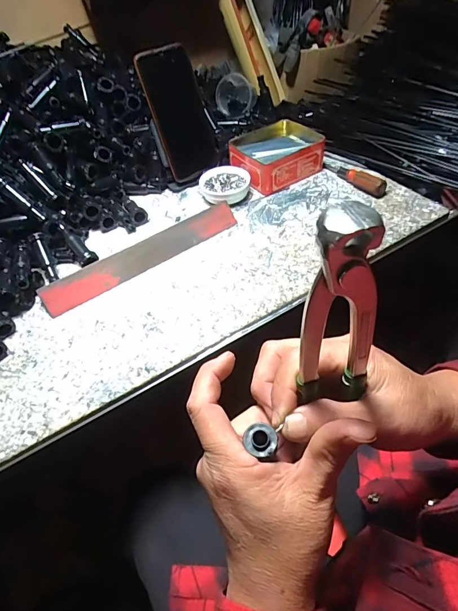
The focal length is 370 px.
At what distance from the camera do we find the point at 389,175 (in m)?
0.553

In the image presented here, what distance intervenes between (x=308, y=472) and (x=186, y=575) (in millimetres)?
285

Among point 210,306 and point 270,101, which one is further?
point 270,101

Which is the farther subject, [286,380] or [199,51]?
[199,51]

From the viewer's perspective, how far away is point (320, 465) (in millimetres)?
188

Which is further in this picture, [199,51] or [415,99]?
[199,51]

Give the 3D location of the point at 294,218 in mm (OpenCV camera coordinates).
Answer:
(90, -118, 504)

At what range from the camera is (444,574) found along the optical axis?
18.5 centimetres

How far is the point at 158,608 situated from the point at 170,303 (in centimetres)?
32.8

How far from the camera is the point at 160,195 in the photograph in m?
0.573

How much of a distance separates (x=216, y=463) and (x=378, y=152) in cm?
54.7

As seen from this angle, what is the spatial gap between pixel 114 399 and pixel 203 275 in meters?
0.175

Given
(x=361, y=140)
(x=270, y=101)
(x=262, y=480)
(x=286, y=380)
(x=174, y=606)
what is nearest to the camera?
(x=262, y=480)

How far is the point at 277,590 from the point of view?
7.30 inches

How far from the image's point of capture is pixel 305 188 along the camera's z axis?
1.805ft

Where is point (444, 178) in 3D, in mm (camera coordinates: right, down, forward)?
(299, -175, 512)

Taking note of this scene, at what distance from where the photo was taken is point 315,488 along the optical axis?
0.191m

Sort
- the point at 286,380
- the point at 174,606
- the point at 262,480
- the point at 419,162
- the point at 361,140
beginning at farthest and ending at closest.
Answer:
the point at 361,140
the point at 419,162
the point at 174,606
the point at 286,380
the point at 262,480

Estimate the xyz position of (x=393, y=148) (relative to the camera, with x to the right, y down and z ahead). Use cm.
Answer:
(25.1, -24.0, 56.6)

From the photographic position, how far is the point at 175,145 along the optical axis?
0.545 meters

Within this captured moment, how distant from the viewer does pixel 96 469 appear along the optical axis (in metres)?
0.797

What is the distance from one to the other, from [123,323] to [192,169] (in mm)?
289

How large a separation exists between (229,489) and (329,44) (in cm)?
83.9
